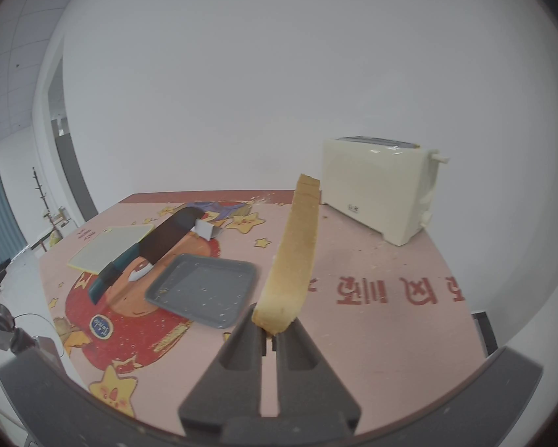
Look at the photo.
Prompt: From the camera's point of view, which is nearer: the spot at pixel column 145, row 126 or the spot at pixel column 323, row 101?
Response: the spot at pixel column 323, row 101

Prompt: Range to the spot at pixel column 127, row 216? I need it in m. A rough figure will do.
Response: around 0.49 metres

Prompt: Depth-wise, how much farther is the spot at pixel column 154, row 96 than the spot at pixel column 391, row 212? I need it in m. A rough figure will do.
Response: around 0.18 metres

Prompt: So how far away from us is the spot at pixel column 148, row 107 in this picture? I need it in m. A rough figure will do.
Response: around 0.47 metres

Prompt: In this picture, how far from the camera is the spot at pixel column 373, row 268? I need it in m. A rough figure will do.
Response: around 0.23 metres

